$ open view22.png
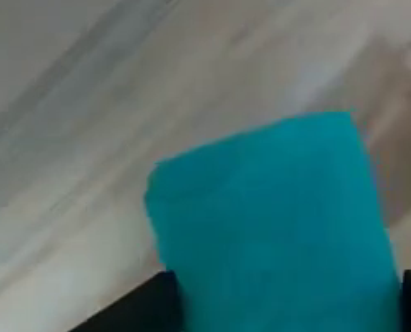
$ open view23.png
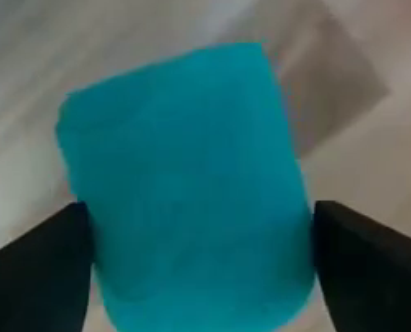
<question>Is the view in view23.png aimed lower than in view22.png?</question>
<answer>Yes</answer>
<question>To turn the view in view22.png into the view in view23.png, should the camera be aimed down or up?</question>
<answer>Down</answer>
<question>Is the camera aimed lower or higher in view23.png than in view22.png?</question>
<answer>Lower</answer>
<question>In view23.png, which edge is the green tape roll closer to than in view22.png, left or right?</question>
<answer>Left</answer>
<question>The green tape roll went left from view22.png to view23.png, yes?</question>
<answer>Yes</answer>
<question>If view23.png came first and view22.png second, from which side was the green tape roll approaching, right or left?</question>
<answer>Left</answer>
